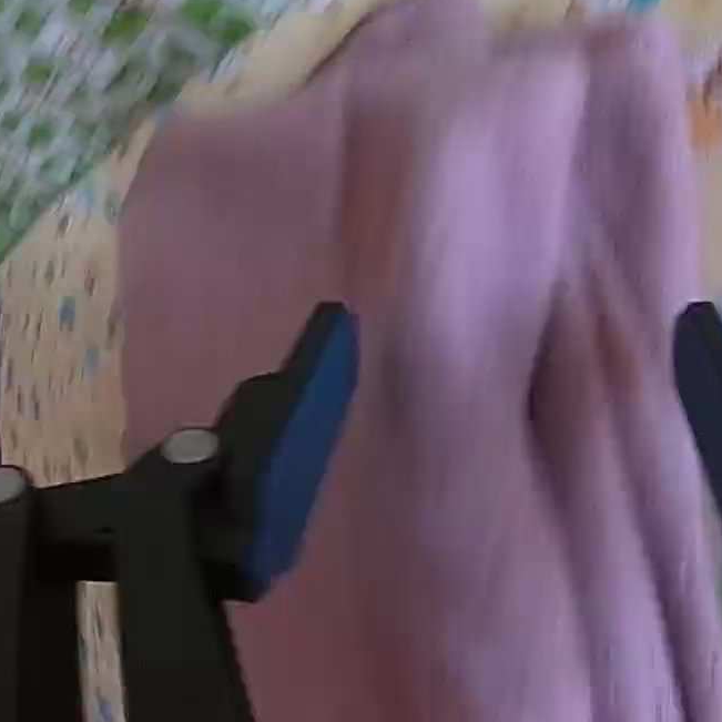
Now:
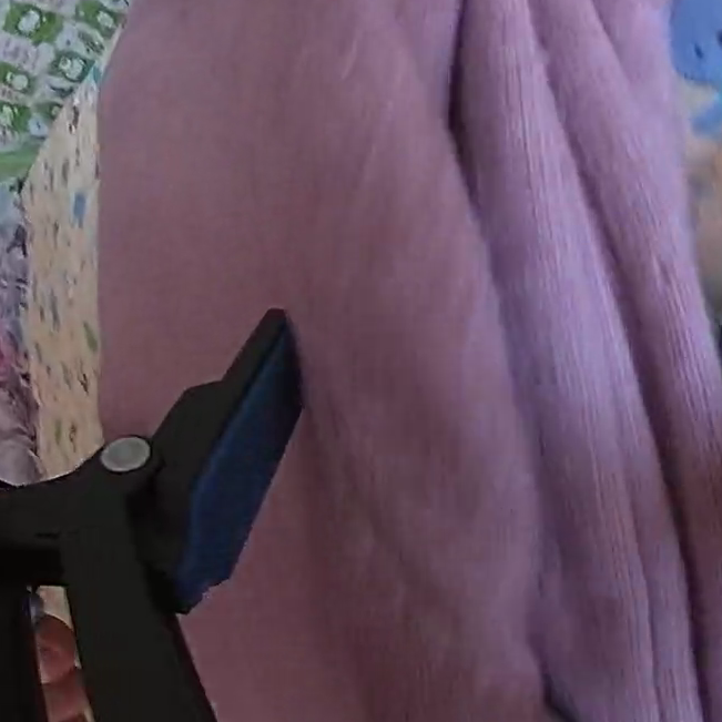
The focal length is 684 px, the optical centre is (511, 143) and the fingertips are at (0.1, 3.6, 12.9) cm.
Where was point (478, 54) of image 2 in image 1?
[556, 369]
